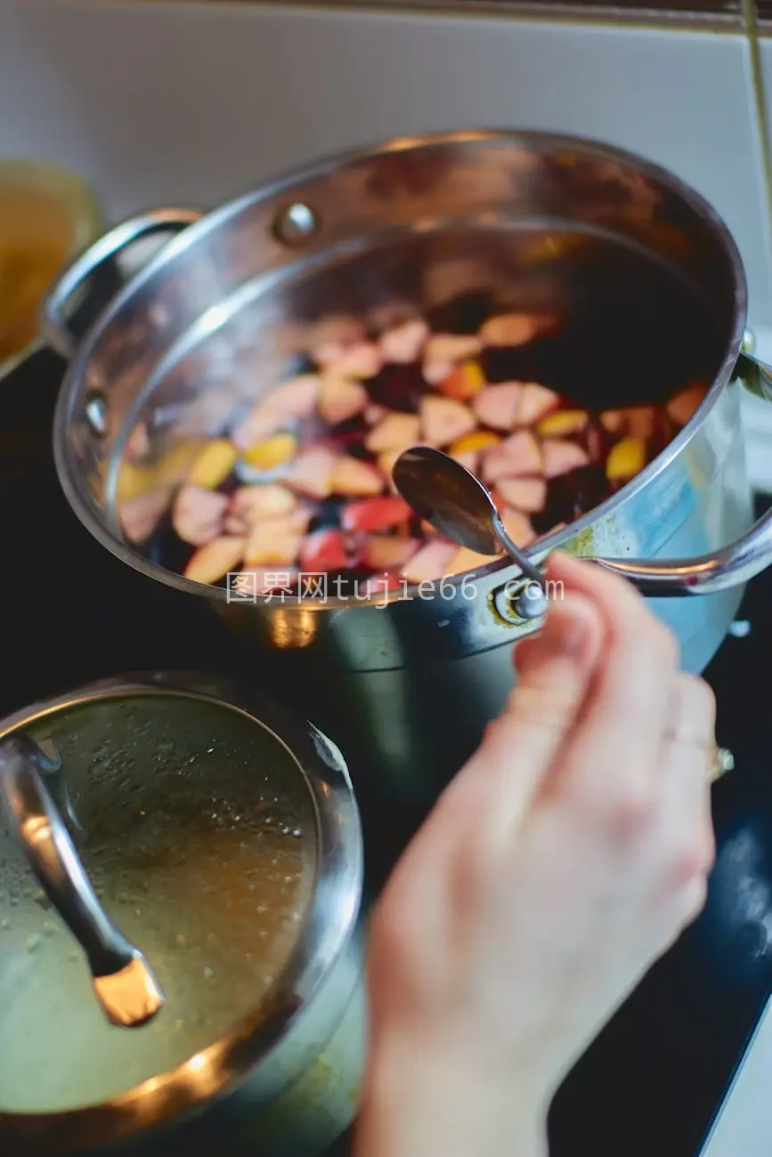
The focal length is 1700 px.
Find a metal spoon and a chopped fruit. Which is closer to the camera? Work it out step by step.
Metal spoon: pixel (464, 515), depth ≈ 53.2 cm
Chopped fruit: pixel (514, 328), depth ≈ 65.3 cm
Comparison: 53.2 < 65.3
Closer to the camera: metal spoon
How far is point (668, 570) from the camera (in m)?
0.463
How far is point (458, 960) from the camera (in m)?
0.401
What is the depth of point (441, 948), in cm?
40.2
